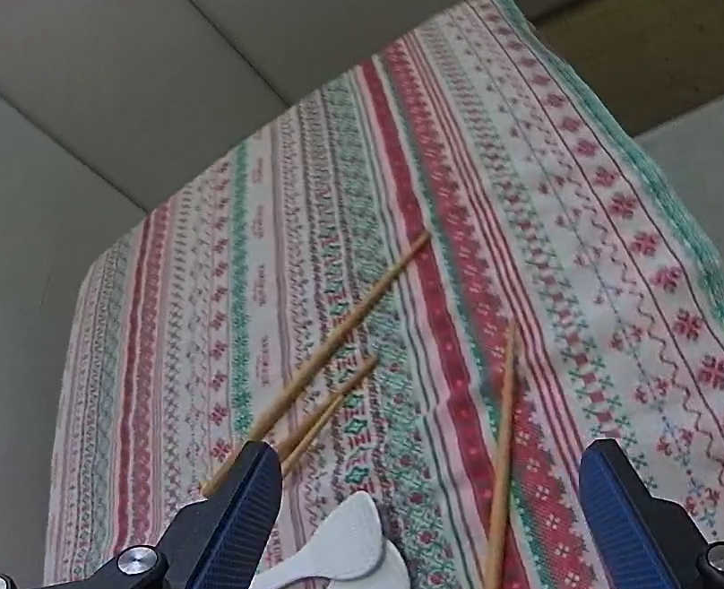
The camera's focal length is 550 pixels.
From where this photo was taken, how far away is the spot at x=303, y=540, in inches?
It's 11.9 inches away.
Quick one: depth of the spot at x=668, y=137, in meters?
Close to 0.653 meters.
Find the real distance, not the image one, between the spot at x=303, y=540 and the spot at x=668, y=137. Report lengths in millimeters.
About 679 millimeters.
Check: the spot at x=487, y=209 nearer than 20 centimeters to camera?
no
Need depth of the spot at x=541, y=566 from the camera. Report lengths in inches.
I'd say 8.8 inches.
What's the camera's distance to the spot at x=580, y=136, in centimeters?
Around 33.1 centimeters.
